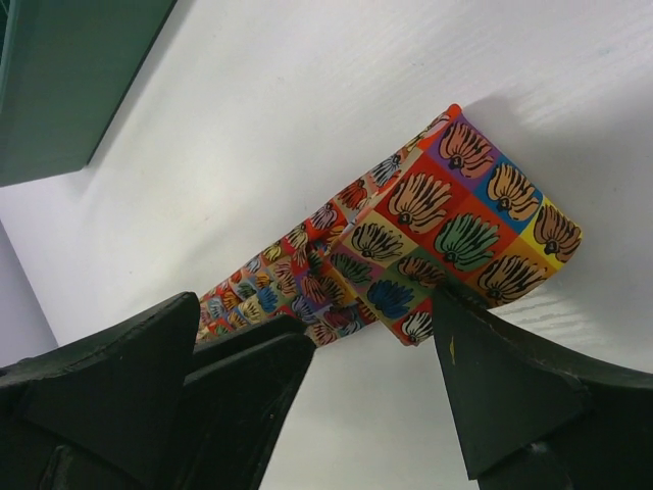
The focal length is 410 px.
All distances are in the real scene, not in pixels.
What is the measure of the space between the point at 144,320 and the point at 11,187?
1.994 feet

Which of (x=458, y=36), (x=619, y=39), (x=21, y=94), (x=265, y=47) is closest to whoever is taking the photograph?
(x=619, y=39)

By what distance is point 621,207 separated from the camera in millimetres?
127

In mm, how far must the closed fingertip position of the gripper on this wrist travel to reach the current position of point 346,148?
77

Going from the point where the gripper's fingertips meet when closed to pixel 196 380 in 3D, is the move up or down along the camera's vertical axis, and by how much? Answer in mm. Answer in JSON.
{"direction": "down", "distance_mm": 26}

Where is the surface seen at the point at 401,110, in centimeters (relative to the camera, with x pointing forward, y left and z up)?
(16.6, -3.0, 5.6)

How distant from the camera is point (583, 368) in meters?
0.075

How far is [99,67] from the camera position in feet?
0.816

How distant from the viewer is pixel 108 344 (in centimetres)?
9.3

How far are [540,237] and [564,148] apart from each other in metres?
0.033

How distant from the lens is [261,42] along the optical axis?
0.203 meters

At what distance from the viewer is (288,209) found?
223 millimetres

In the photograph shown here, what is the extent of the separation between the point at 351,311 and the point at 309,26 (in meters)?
0.138

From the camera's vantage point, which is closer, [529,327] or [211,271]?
[529,327]

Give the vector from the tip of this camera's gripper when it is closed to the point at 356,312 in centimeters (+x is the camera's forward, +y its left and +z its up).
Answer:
(5.7, -1.9, -1.4)

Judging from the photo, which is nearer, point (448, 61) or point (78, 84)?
point (448, 61)

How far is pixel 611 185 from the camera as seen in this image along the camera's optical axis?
12.7cm

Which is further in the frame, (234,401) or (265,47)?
(265,47)

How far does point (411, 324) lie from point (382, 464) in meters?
0.129

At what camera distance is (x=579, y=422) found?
0.062 meters

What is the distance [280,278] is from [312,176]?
6.3cm

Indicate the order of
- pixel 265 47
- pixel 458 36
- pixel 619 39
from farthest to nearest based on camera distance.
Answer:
pixel 265 47
pixel 458 36
pixel 619 39

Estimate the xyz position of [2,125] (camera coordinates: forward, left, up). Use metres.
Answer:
(0.249, 0.203, 0.077)

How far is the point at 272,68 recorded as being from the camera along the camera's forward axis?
20.3cm

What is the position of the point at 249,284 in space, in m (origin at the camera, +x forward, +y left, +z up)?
(0.252, 0.049, -0.023)

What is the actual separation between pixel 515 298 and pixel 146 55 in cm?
26.8

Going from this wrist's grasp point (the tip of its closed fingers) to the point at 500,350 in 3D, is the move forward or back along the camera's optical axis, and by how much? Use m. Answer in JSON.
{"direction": "back", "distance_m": 0.060}
